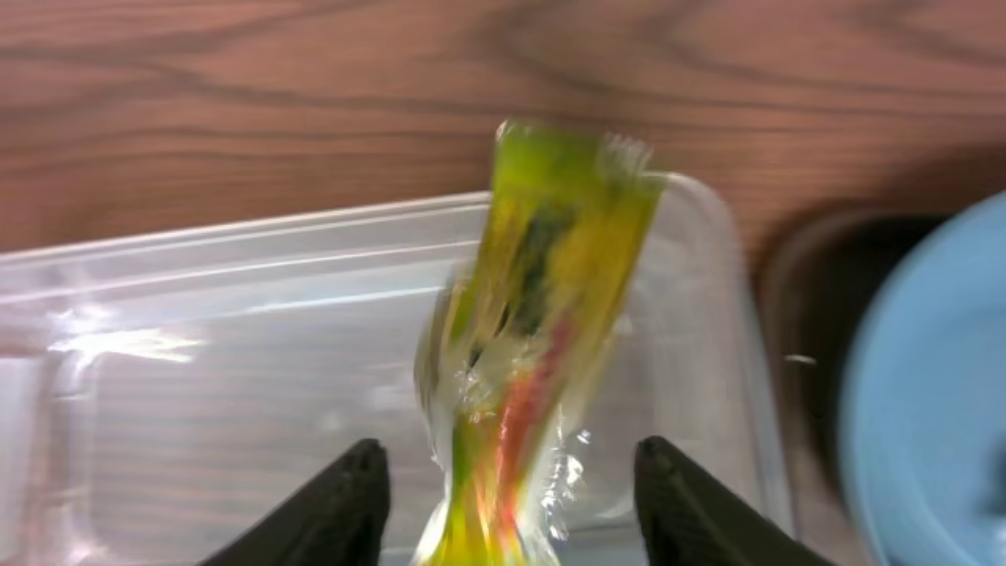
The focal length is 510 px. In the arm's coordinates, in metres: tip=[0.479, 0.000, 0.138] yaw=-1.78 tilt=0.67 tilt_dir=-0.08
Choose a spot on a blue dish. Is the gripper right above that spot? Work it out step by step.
Blue dish: pixel (923, 390)
Spot straight below the gripper: (535, 422)
Offset right in the image ≈ 0.166 m
Offset up in the image ≈ 0.016 m
Image right, in the arm's axes = (cos(yaw), sin(yaw)) = (cos(-1.78), sin(-1.78)) = (-0.208, -0.978)
Image up, in the arm's axes = (-sin(yaw), cos(yaw)) = (0.978, -0.208)
Move = offset right × image right + offset up × image up = 0.166 × (-0.208, -0.978) + 0.016 × (0.978, -0.208) = (-0.019, -0.166) m
Goal = tip + move = (0.479, 0.000) + (-0.019, -0.166) = (0.460, -0.166) m
Length of the move = √((-0.019)² + (-0.166)²) = 0.167 m
Lined up (within 0.02 m)? 0.167 ≥ 0.02, so no
